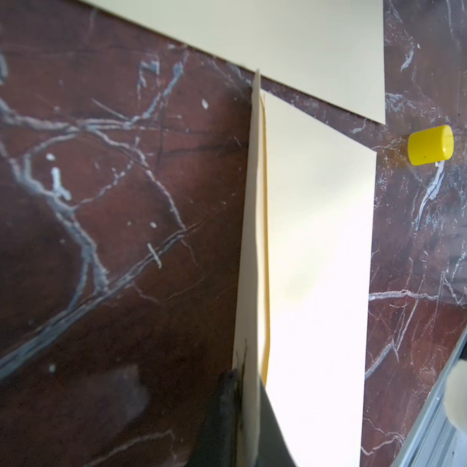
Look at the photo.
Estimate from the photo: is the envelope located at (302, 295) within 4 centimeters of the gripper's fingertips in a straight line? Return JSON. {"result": false}
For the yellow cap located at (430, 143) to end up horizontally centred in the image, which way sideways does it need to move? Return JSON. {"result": "left"}
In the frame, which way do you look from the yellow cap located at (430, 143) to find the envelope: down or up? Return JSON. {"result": "down"}
